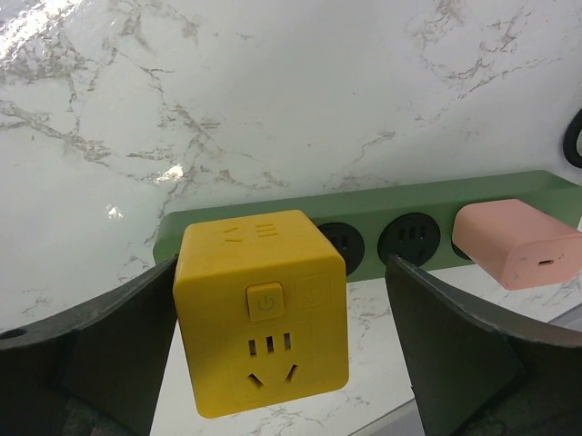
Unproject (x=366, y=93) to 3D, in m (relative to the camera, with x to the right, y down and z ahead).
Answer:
(0.044, -0.072, 0.202)

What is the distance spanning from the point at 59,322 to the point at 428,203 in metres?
0.175

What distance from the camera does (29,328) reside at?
0.081 metres

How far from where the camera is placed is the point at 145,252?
0.713ft

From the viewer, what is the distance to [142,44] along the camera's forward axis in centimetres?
18.0

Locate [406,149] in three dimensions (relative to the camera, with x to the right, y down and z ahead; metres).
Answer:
(0.071, -0.042, 0.216)

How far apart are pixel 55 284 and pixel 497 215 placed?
25.6 cm

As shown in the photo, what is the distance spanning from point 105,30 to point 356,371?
271mm

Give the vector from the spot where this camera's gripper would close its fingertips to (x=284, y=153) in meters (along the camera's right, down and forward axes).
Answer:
(-0.001, -0.059, 0.058)

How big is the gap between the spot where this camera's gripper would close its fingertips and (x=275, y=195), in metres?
0.075

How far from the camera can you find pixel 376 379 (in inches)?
10.81

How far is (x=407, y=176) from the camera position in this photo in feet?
0.727

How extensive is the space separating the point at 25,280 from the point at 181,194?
0.110m

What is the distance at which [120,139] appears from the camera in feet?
0.637

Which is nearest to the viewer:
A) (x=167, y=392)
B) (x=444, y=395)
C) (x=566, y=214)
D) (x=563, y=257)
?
(x=444, y=395)

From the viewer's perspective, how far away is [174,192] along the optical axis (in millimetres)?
207

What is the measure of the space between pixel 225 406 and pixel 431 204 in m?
0.143

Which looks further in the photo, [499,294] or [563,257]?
[499,294]

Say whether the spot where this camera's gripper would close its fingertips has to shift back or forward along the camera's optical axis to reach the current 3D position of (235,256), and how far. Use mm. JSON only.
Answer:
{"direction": "back", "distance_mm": 24}

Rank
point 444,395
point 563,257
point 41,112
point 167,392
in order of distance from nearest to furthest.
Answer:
point 444,395 → point 563,257 → point 41,112 → point 167,392

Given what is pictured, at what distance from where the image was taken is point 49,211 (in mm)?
202

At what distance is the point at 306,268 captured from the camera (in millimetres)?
118

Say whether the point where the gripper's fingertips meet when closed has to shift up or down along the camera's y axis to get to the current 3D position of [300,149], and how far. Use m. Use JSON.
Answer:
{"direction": "up", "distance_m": 0.061}

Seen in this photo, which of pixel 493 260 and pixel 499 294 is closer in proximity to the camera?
pixel 493 260

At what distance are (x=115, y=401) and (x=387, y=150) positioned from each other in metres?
0.184

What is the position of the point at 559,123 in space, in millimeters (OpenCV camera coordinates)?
(171, -61, 222)

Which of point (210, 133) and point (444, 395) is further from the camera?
point (210, 133)
